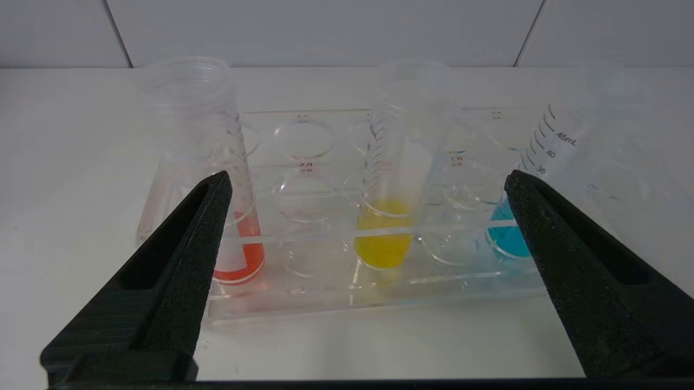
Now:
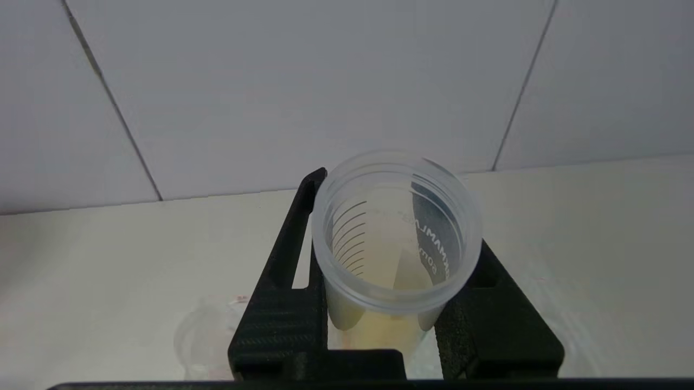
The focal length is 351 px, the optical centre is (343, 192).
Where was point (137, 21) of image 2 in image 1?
out of view
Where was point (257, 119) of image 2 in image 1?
out of view
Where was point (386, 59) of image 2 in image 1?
out of view
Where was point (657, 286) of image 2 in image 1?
[678, 168]
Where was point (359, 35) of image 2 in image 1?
out of view
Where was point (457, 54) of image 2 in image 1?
out of view
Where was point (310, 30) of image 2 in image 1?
out of view
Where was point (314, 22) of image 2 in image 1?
out of view
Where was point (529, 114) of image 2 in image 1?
out of view
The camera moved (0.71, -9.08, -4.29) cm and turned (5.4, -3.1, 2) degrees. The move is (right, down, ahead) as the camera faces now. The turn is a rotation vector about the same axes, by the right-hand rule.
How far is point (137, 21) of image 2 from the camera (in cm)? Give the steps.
Same point in image 1: out of view, so can't triangulate
Depth ≈ 26.8 cm
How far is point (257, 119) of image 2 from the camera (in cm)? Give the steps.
Same point in image 1: out of view, so can't triangulate
Depth ≈ 34.0 cm
